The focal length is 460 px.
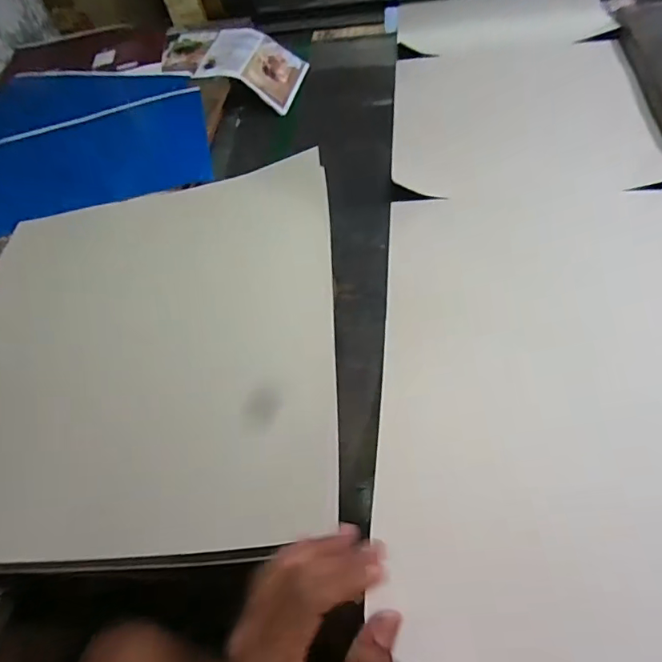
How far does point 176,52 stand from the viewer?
1.01 m

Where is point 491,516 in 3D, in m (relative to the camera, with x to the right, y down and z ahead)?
(0.253, 0.294, 0.720)

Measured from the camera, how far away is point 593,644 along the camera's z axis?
0.59 metres

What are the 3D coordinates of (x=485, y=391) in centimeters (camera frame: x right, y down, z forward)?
(25.4, 9.9, 75.2)

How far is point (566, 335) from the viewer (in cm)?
68.6

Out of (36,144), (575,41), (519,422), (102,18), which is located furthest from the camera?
(102,18)

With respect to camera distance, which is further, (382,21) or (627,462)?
(382,21)

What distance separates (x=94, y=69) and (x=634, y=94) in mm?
1111

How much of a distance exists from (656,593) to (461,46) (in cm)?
108.5

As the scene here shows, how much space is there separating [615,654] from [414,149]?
32.92 inches

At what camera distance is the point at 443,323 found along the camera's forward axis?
2.608 feet

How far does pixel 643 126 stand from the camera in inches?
30.93

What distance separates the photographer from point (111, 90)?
0.96 metres

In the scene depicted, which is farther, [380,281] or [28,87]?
[28,87]

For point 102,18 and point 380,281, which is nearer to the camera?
point 380,281

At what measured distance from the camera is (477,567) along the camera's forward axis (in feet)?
2.32

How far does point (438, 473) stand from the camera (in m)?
0.78

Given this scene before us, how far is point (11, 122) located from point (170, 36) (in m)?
0.40

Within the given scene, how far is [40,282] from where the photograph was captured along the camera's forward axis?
21.78 inches

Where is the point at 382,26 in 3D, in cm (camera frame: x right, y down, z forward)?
(12.9, -76.5, 116.4)

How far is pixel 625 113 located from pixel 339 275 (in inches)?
23.93

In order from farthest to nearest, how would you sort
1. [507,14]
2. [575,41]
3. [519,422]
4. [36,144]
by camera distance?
[507,14] > [575,41] > [36,144] > [519,422]

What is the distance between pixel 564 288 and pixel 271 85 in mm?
718
